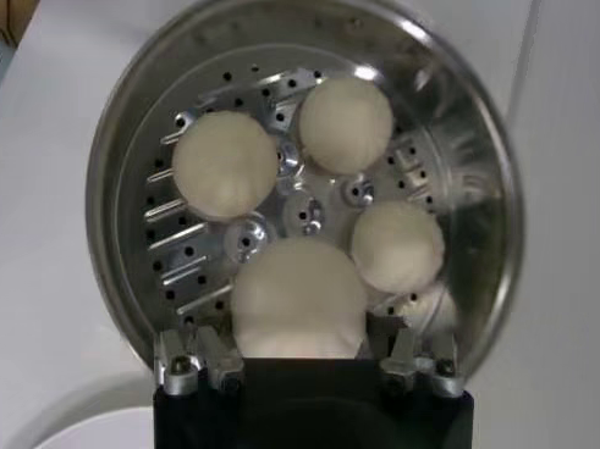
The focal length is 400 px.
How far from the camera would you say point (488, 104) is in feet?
0.962

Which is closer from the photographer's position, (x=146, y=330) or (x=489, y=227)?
(x=146, y=330)

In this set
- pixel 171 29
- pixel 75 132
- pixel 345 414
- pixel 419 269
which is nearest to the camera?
pixel 345 414

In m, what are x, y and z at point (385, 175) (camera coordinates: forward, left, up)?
(0.341, -0.072, 0.042)

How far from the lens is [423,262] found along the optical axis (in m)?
0.294

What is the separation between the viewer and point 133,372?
403 millimetres

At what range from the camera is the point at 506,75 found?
1.911 feet

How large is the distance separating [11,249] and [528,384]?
63.2cm

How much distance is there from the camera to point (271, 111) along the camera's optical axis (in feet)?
1.053

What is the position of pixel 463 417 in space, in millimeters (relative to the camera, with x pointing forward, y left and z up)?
(141, -57, -67)

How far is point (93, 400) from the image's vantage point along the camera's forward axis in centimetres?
39.0

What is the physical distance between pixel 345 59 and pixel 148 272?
0.233 meters

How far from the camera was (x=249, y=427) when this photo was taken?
0.410ft

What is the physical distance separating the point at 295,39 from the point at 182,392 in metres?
0.275

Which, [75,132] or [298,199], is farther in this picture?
[75,132]

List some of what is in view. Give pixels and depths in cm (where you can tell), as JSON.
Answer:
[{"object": "seated bun", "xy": [397, 245], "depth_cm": 29.4}, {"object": "held bun", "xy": [297, 299]}]

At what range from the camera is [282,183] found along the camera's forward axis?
31.5 cm

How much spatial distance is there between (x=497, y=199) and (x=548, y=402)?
0.393 m
